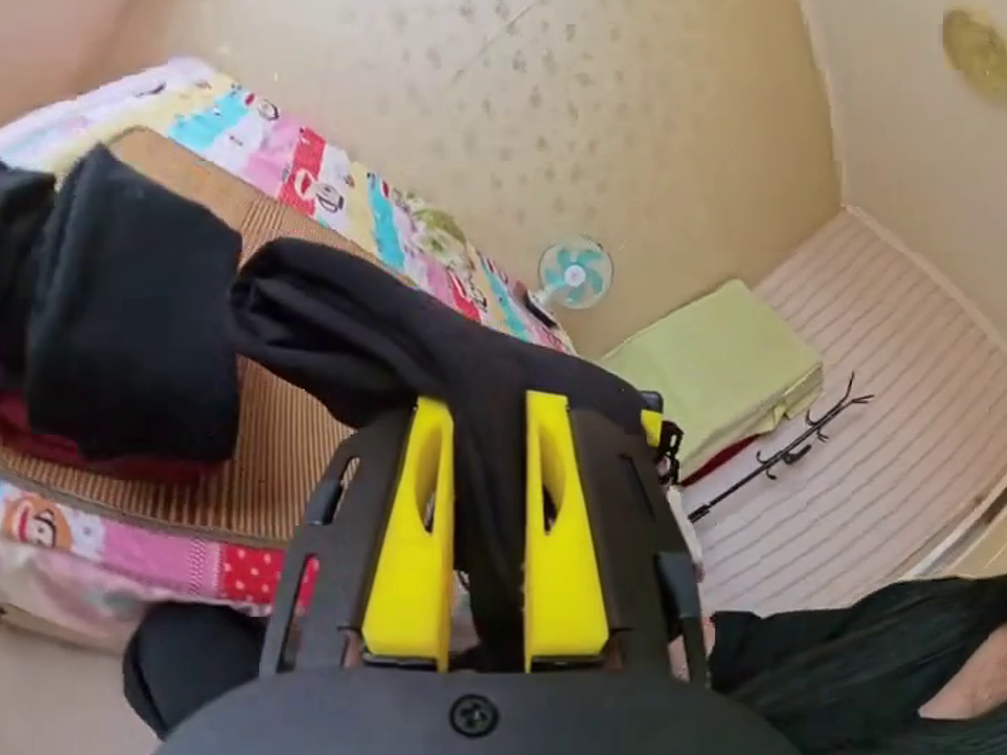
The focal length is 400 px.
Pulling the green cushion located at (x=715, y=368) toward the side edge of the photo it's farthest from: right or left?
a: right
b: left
b

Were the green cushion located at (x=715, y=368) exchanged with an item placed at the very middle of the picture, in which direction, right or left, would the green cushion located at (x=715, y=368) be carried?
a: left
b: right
a

